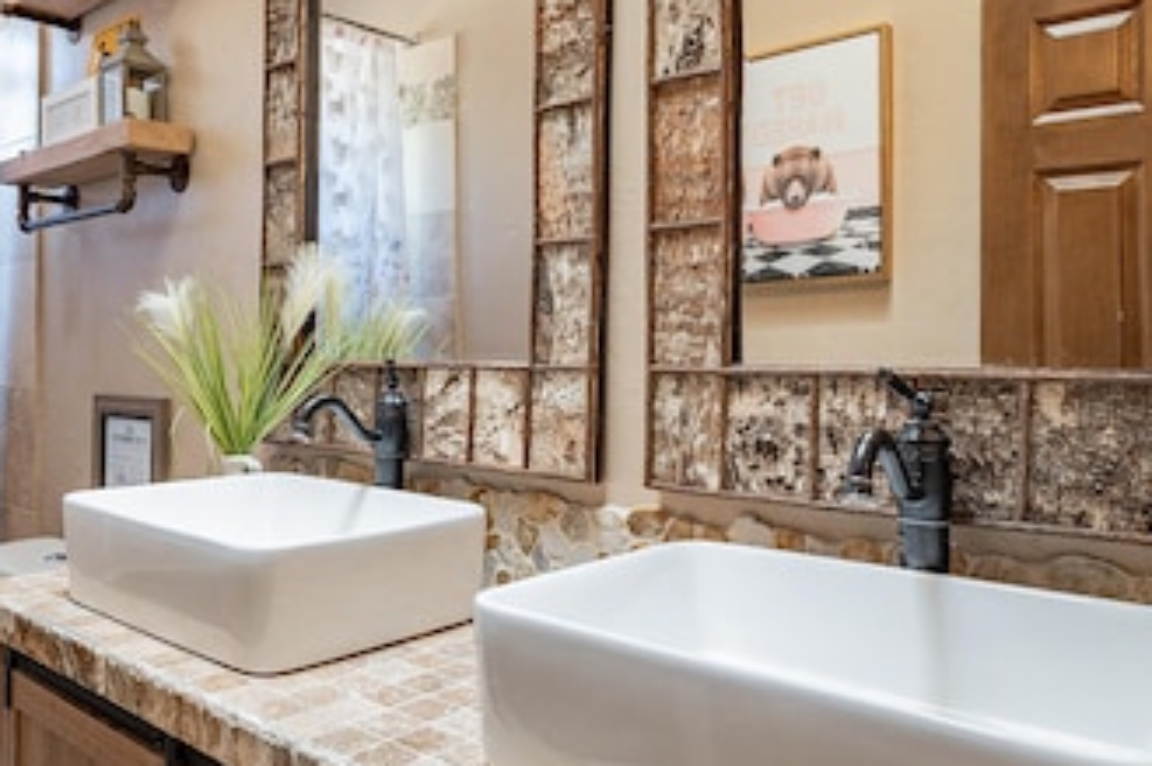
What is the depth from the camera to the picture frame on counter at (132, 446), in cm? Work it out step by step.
Edge pixels: (132, 396), (132, 486)
True span parallel to the image plane ≈ 18.6 cm
Span in pixels = 486 - 396 = 90 px
Focal length ≈ 980 px
Distance from the camera = focal length * true span / span in pixels = 980 * 18.6 / 90 = 202.5 cm
